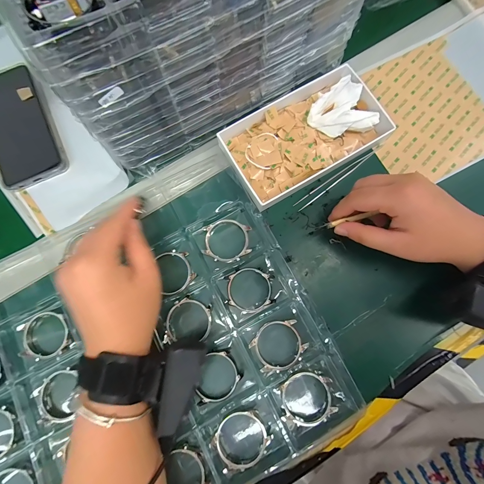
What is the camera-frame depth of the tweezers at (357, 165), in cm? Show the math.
Edge pixels: (300, 208), (374, 153)
Real size across the line of sight ≈ 10.5 cm
Size in the image = sqrt((374 - 300)^2 + (208 - 153)^2) = 92 px
Focal length ≈ 260 px
Distance from the camera = focal length * real size / size in the image = 260 * 10.5 / 92 = 29.7 cm
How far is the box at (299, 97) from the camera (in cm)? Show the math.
Edge pixels: (236, 174), (374, 95)
Real size across the line of sight ≈ 18.2 cm
Size in the image = sqrt((374 - 236)^2 + (174 - 95)^2) = 159 px
Distance from the camera = focal length * real size / size in the image = 260 * 18.2 / 159 = 29.8 cm
